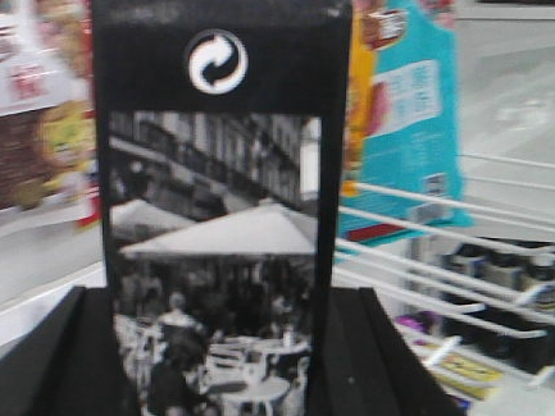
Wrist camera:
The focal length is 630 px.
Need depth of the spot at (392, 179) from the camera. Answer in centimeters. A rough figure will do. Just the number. 74
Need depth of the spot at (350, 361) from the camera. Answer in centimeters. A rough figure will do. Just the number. 9
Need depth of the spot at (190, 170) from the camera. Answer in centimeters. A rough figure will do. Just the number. 8
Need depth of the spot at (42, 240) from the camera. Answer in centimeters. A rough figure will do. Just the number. 52
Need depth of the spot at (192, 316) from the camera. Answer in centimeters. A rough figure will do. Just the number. 9
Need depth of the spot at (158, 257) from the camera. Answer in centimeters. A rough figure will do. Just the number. 8
